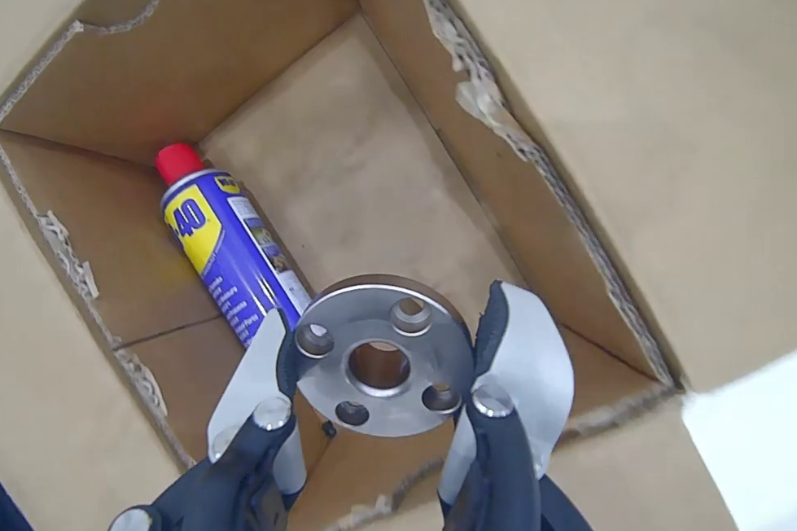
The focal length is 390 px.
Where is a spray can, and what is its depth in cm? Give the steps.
Location: (215, 223)
Endpoints: (190, 260), (259, 217)
Apparent size = √((259 - 190)² + (260 - 217)²) = 81 px
Real size ≈ 6.1 cm
Distance from the camera = focal length · real size / apparent size = 390 · 6.1 / 81 = 29.4 cm
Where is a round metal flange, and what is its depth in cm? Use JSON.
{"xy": [385, 357], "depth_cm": 11.6}
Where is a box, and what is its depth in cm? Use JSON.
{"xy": [642, 113], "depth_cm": 13.7}
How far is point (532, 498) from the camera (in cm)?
6.8
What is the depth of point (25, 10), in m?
0.182
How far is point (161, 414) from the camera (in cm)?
20.9
